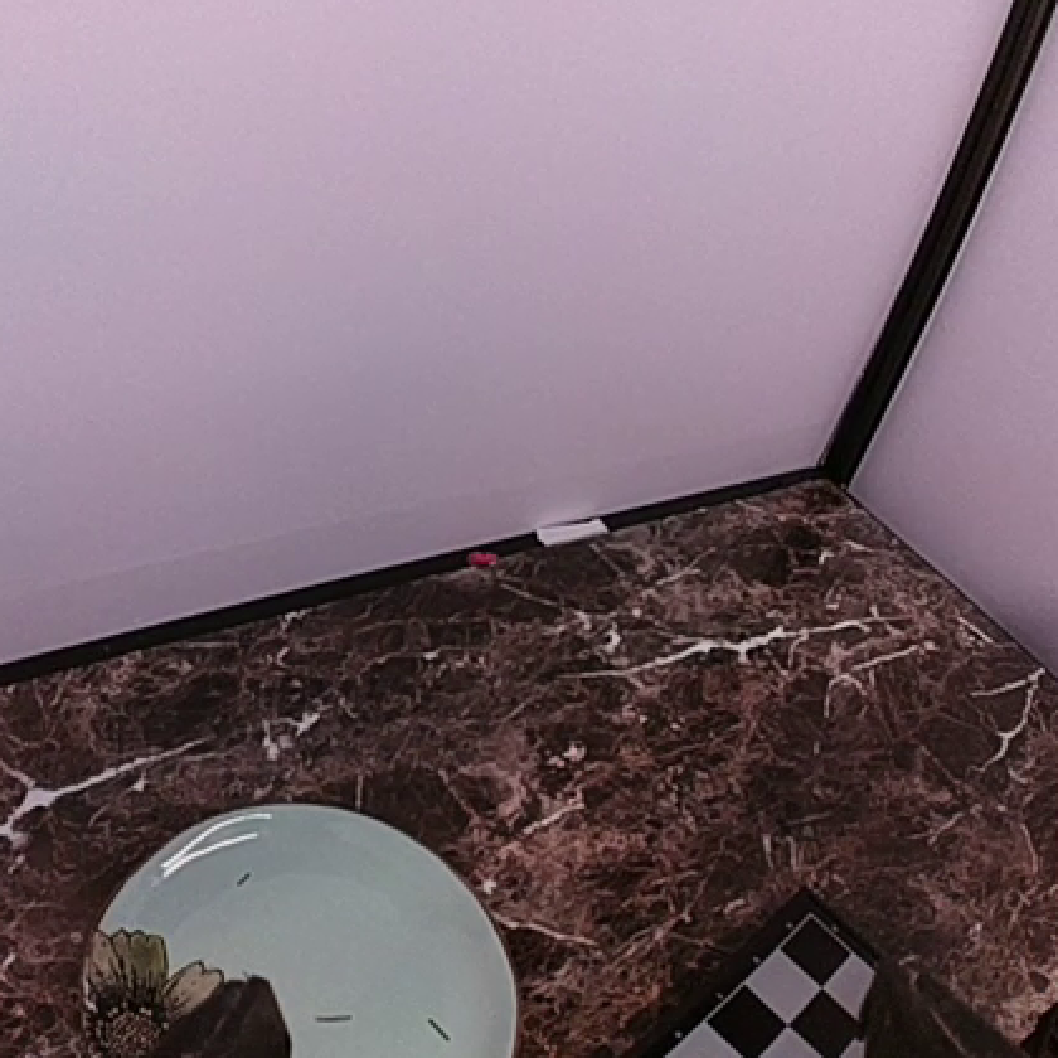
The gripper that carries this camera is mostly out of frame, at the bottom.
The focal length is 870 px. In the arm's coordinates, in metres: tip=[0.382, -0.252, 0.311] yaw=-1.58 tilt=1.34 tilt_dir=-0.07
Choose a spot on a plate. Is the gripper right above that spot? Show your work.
Plate: at (384, 961)
Going straight down, the gripper lands: below the picture
Error right in the picture ≈ -0.018 m
Error up in the picture ≈ 0.143 m
Picture right, in the arm's axes = (cos(yaw), sin(yaw)) = (cos(-1.58), sin(-1.58)) = (-0.009, -1.000)
Picture up, in the arm's axes = (-sin(yaw), cos(yaw)) = (1.000, -0.009)
Move = error right × picture right + error up × picture up = -0.018 × (-0.009, -1.000) + 0.143 × (1.000, -0.009) = (0.143, 0.017) m
New position = tip + move = (0.382, -0.252) + (0.143, 0.017) = (0.525, -0.235) m
Distance to move = √(0.143² + 0.017²) = 0.144 m
Lined up (within 0.02 m)? 0.144 ≥ 0.02, so no
